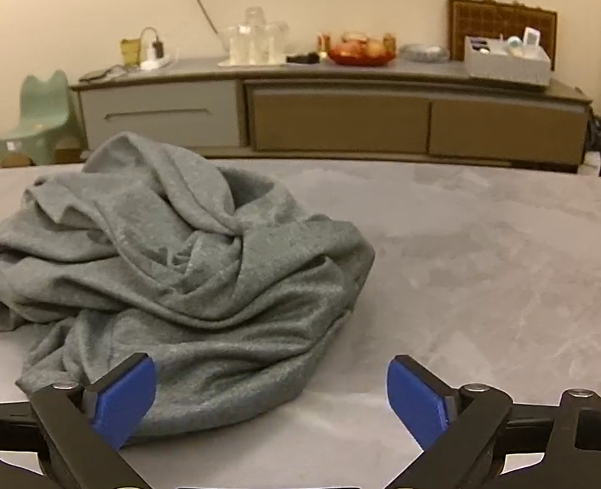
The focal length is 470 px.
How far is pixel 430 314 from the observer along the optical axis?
368 mm

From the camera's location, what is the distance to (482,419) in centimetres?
8.0

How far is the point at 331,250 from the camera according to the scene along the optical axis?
0.308 meters

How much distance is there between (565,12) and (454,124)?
2.525 ft

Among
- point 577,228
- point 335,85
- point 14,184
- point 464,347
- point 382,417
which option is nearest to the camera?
point 382,417

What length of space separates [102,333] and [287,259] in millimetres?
132

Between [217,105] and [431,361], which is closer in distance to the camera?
[431,361]

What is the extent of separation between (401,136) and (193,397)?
1.357 m

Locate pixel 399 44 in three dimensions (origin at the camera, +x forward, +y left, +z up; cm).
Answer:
(168.4, -38.6, 77.0)

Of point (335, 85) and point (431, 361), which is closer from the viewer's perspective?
point (431, 361)

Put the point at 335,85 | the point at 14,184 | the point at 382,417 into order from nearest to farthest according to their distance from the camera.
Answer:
1. the point at 382,417
2. the point at 14,184
3. the point at 335,85

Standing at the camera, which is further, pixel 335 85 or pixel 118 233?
pixel 335 85

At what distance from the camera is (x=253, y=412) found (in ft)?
0.881

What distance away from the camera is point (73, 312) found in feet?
1.023

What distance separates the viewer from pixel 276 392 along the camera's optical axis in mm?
276

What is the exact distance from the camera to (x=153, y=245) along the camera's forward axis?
325 millimetres

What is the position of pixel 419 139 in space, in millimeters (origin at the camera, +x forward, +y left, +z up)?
(1478, -388, 343)

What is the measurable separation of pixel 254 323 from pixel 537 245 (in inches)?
12.88

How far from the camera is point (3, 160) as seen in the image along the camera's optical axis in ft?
5.831

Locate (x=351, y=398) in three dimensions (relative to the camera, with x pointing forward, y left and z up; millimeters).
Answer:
(297, -34, -100)

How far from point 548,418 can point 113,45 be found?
213.1 centimetres

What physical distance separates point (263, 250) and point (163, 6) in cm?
180.8

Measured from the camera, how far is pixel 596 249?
17.65 inches
